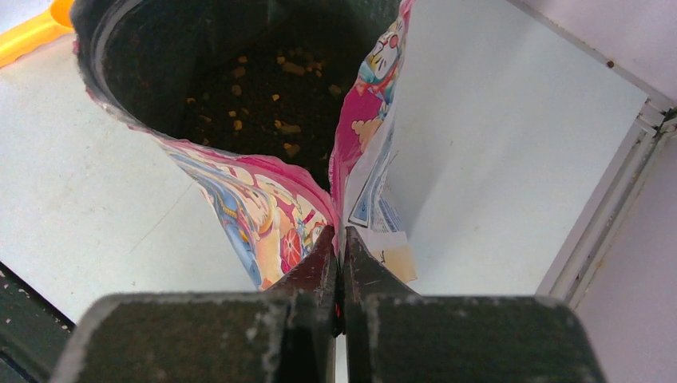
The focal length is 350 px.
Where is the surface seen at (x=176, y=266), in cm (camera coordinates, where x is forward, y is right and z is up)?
(40.9, -19.8, -8.8)

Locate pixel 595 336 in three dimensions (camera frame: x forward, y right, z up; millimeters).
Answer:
(419, 313, -178)

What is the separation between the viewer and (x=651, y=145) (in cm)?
51.2

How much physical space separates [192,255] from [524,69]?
0.521 m

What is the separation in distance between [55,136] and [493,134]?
574 mm

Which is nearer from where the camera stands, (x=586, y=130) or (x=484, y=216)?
(x=484, y=216)

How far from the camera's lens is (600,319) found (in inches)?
16.77

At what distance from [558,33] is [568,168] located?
0.222 metres

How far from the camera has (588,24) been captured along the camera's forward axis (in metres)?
0.503

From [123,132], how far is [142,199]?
0.311 feet

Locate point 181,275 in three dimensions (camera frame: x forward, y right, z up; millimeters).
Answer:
(407, -190, -99)

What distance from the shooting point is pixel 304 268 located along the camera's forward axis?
0.097 metres

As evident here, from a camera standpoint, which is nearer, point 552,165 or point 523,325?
point 523,325

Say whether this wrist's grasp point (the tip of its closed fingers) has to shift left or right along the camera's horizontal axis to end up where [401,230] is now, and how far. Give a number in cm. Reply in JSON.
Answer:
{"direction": "right", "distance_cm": 7.6}

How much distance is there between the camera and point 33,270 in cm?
39.7

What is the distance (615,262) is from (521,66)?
0.303m

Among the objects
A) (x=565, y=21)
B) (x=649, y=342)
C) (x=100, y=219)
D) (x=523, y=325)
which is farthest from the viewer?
(x=565, y=21)

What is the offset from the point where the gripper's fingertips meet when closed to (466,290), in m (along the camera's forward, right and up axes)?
(0.277, 0.156, -0.104)

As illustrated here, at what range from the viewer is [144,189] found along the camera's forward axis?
1.394 ft

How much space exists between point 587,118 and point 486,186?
0.190 meters

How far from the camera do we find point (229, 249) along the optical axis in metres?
0.417

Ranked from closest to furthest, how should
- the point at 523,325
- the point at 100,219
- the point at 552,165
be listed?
1. the point at 523,325
2. the point at 100,219
3. the point at 552,165

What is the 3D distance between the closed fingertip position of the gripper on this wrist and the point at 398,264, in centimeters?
28.7

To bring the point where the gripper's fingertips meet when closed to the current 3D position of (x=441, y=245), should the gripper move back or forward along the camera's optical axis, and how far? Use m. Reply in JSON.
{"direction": "forward", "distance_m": 0.286}

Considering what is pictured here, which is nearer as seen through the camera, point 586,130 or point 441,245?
point 441,245

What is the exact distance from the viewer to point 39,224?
16.06 inches

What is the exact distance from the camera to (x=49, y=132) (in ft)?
1.415
